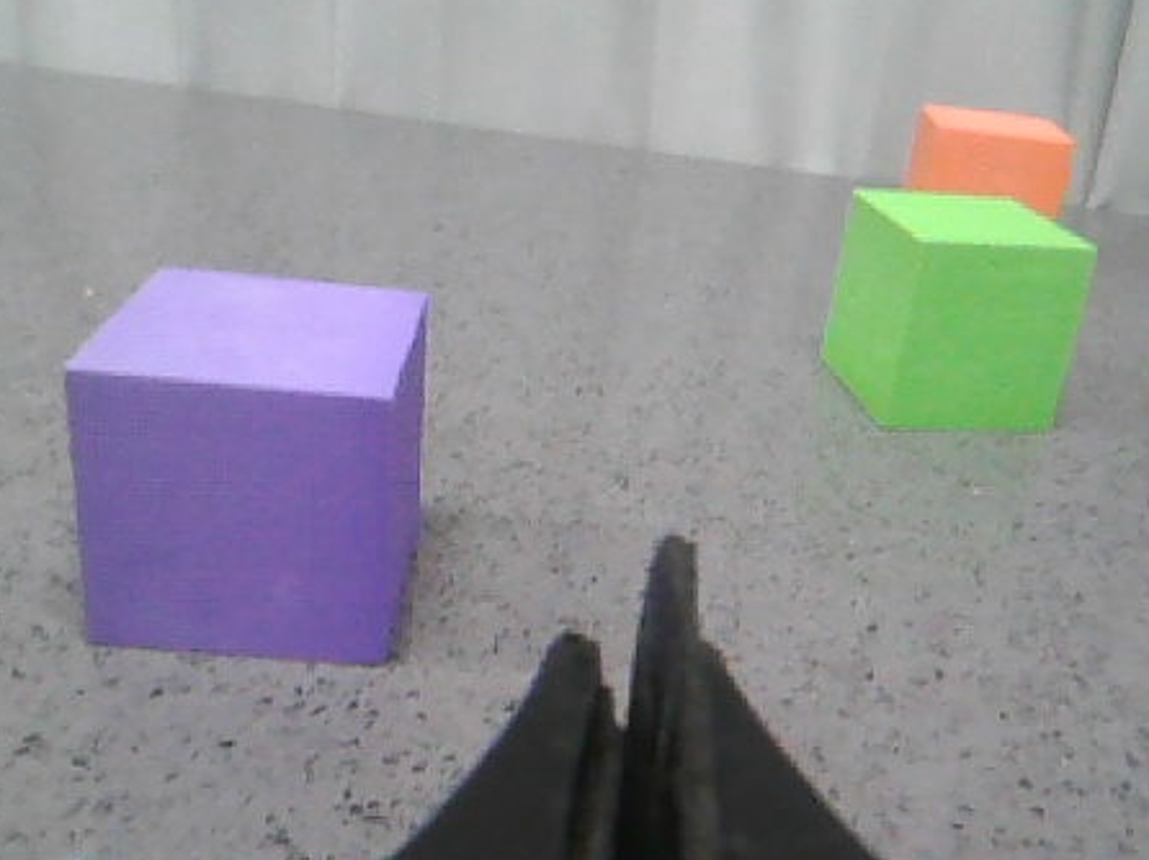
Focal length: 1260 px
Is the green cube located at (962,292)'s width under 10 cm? Yes.
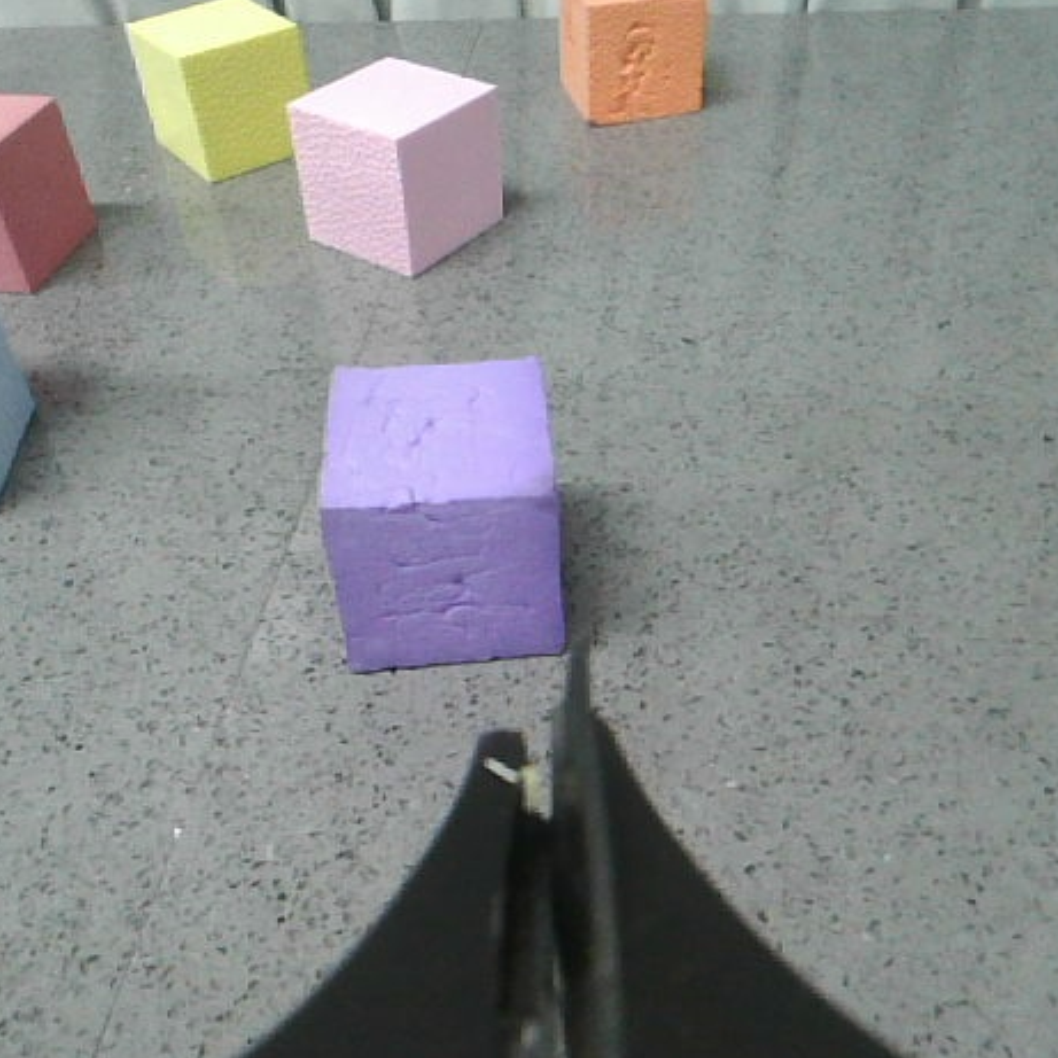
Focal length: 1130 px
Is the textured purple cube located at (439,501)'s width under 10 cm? Yes.
